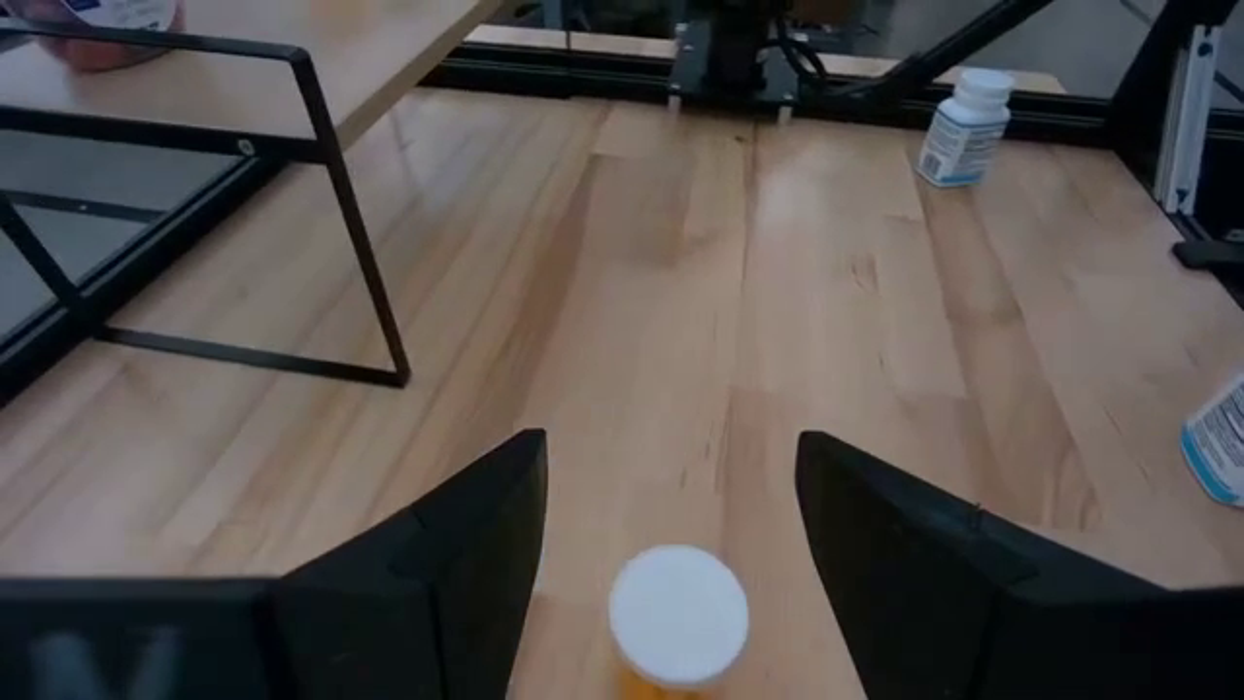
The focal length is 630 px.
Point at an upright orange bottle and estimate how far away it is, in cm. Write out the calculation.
Location: (677, 613)
Edge pixels: (609, 622), (749, 622)
Span in the image = 749 - 609 = 140 px
Real span ≈ 4.4 cm
Depth = focal length * real span / span in the image = 630 * 4.4 / 140 = 19.8 cm
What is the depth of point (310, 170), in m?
0.522
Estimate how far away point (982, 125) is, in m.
0.488
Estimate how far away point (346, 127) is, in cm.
26.9
